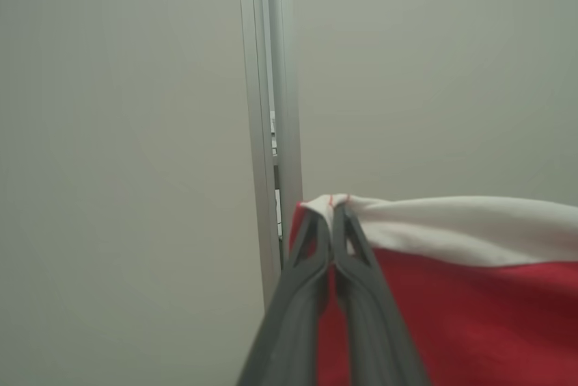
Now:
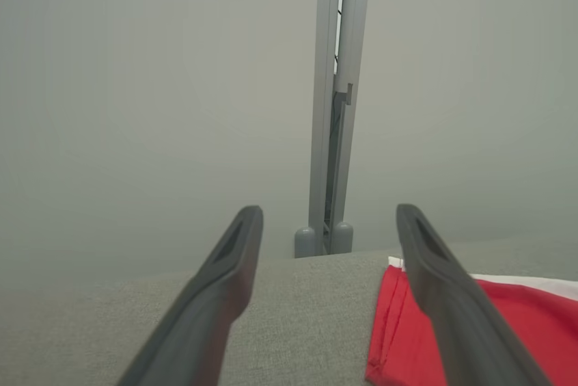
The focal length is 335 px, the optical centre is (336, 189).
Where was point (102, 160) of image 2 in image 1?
out of view
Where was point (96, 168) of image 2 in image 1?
out of view
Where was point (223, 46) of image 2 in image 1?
[154, 310]
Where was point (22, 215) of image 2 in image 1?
out of view
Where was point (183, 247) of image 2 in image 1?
out of view
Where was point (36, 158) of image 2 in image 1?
out of view
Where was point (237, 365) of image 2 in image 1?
out of view
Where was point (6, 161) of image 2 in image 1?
out of view
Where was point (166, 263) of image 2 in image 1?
out of view
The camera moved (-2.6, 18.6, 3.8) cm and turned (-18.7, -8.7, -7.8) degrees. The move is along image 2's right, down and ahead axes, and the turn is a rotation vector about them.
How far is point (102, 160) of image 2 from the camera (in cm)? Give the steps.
Match in image 1: out of view, so can't triangulate
Depth by eye ≈ 50.9 cm
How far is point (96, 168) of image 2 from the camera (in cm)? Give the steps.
Match in image 1: out of view, so can't triangulate
Depth by eye ≈ 51.2 cm
